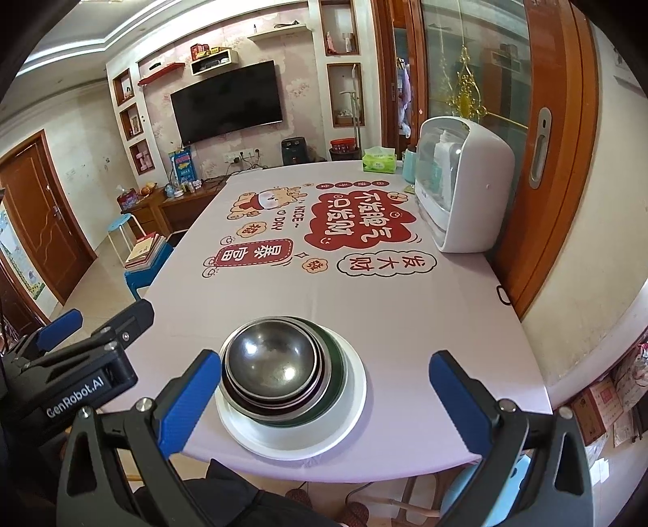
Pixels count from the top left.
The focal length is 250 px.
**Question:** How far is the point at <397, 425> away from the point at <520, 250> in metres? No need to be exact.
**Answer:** approx. 0.40 m

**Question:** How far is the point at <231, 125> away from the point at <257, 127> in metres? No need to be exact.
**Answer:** approx. 0.26 m

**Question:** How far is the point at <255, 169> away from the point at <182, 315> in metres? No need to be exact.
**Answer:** approx. 2.16 m

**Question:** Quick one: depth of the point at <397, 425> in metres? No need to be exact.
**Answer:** approx. 0.29 m

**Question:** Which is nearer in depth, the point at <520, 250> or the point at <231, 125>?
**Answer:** the point at <520, 250>

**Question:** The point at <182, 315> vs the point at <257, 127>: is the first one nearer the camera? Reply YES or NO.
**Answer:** YES

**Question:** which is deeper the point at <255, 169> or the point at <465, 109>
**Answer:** the point at <255, 169>

